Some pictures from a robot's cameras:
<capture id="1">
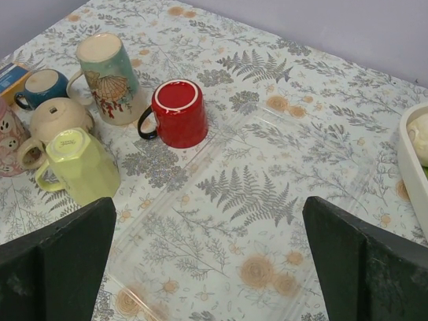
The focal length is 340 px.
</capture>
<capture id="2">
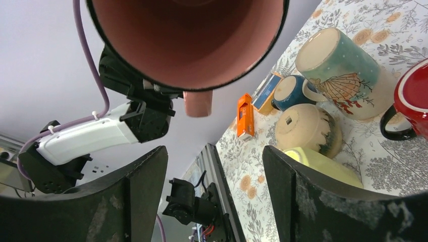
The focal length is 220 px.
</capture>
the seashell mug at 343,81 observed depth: 30.7 cm
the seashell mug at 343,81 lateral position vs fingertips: 18.1 cm right
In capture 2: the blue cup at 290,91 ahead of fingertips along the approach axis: 25.7 cm
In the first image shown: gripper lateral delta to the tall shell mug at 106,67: 16.3 cm left
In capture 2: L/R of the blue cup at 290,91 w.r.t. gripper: right
